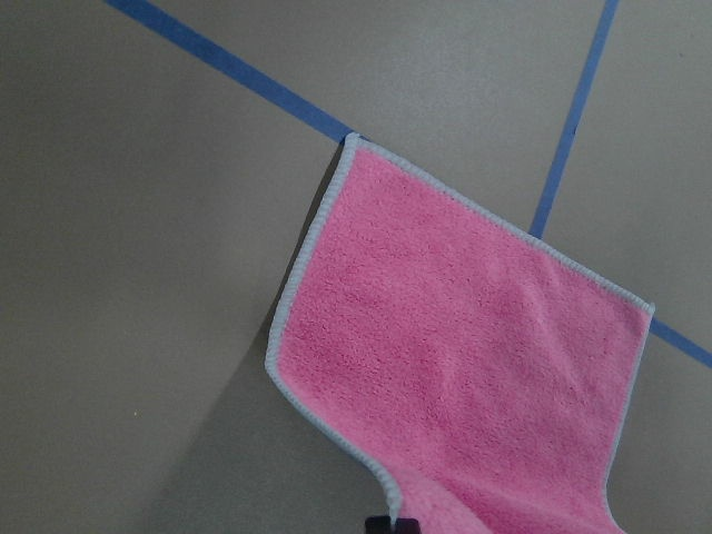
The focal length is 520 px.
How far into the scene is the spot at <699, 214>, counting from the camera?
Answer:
37.7 cm
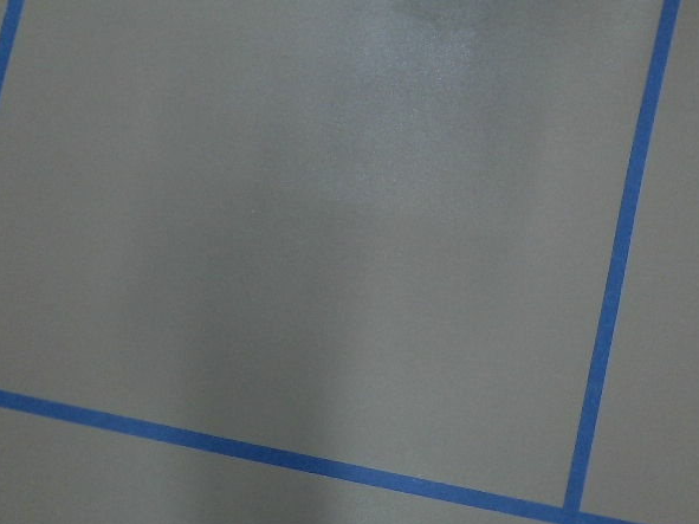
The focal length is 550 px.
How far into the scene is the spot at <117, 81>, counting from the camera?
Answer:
34.2 cm
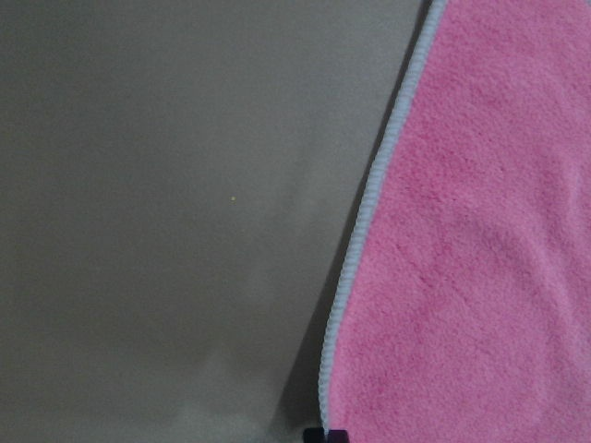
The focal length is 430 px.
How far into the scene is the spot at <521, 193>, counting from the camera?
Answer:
19.4 cm
